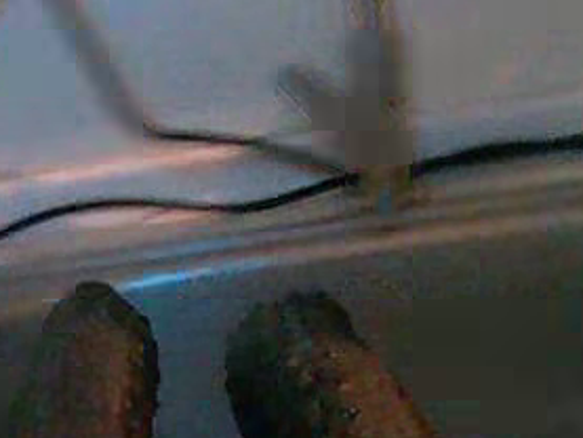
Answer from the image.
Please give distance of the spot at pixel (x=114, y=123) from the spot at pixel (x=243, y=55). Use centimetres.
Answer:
8 centimeters
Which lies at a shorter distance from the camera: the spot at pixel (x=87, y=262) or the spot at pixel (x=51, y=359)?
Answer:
the spot at pixel (x=51, y=359)
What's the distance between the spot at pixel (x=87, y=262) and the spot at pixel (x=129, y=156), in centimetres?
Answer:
7 centimeters
